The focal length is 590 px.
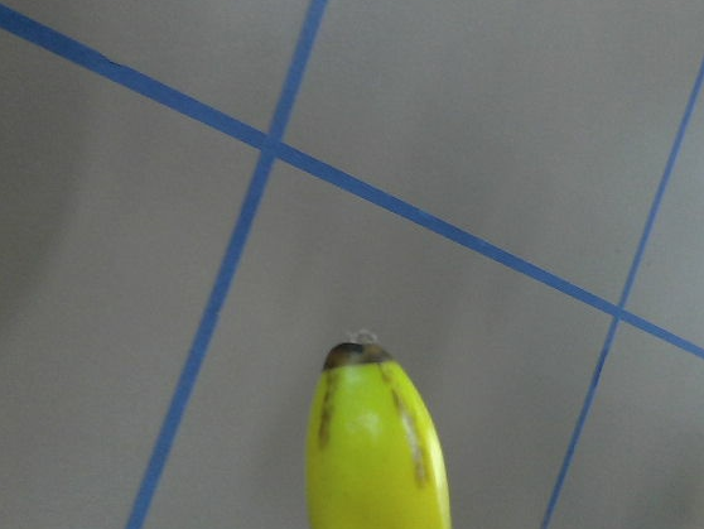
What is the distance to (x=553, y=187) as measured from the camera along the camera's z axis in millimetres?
475

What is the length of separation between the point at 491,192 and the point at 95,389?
30.0 cm

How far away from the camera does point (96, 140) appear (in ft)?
0.96

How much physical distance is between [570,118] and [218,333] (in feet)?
1.07

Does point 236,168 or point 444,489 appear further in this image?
point 236,168

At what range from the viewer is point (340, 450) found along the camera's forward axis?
140 mm

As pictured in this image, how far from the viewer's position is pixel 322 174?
364 millimetres

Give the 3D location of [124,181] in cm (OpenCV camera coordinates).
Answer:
(-11.9, -4.4, 30.4)

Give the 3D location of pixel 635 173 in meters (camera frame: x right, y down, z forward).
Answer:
(0.254, -0.082, 0.528)

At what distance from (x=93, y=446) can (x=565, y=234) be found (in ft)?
1.26

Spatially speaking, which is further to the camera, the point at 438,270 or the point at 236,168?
the point at 438,270

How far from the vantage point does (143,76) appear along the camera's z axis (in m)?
0.30

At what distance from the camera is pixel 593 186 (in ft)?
1.64

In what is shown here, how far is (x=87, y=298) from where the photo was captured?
0.999 feet

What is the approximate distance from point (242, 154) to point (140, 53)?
75 millimetres

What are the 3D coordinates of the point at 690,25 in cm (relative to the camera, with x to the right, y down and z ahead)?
(31.0, -21.8, 53.5)

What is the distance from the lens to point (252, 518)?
379 millimetres

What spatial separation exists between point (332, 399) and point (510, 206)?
343 millimetres

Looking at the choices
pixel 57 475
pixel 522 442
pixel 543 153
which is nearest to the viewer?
pixel 57 475

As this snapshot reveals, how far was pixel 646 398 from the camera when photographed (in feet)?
1.96

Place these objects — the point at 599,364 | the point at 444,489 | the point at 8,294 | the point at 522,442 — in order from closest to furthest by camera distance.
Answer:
the point at 444,489 → the point at 8,294 → the point at 522,442 → the point at 599,364
